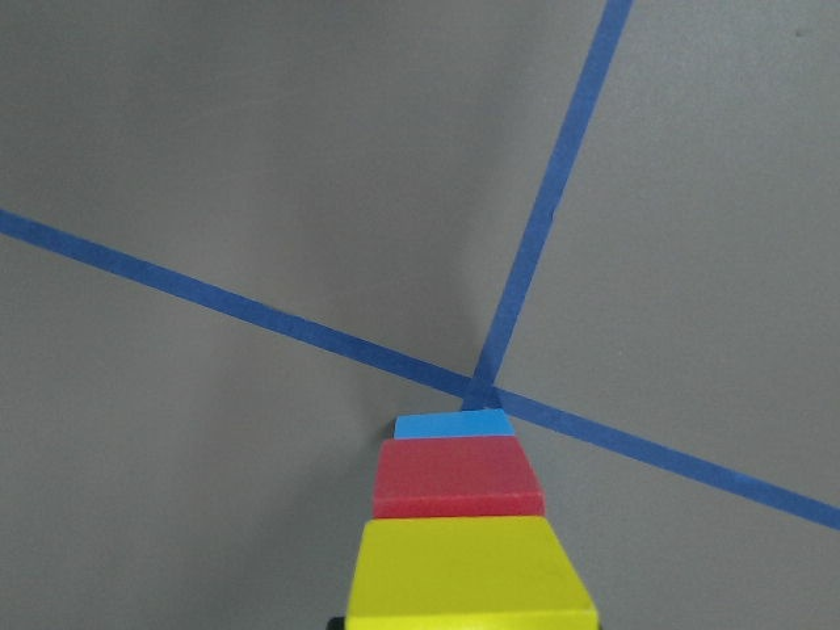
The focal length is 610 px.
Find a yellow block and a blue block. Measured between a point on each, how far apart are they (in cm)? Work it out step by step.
Yellow block: at (477, 571), depth ≈ 14.3 cm
Blue block: at (488, 420), depth ≈ 24.7 cm
Offset in the image plane ≈ 2.3 cm
Depth offset = 24.7 - 14.3 = 10.4 cm
Straight-line distance = sqrt(offset in the image plane^2 + depth offset^2) = sqrt(2.3^2 + 10.4^2) = 10.7 cm
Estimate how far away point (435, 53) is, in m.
0.250
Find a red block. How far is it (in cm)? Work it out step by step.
Position in the image: (439, 475)
Edges: (377, 478), (535, 475)
Span in the image = sqrt((535 - 377)^2 + (478 - 475)^2) = 158 px
Actual span ≈ 4.8 cm
Depth = focal length * actual span / span in the image = 610 * 4.8 / 158 = 18.5 cm
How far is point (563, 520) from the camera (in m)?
0.277
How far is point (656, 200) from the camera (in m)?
0.257
